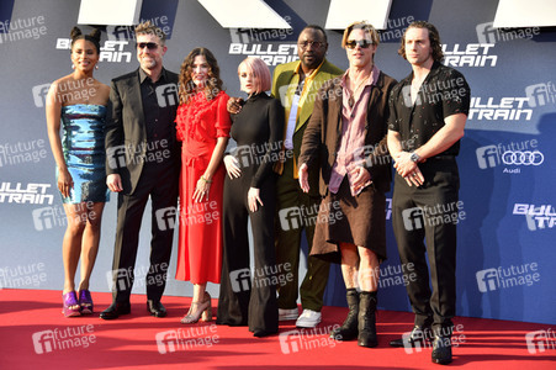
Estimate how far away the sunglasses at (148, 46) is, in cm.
818.7
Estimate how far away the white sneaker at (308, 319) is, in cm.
813.6
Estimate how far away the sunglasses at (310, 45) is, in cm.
830.0
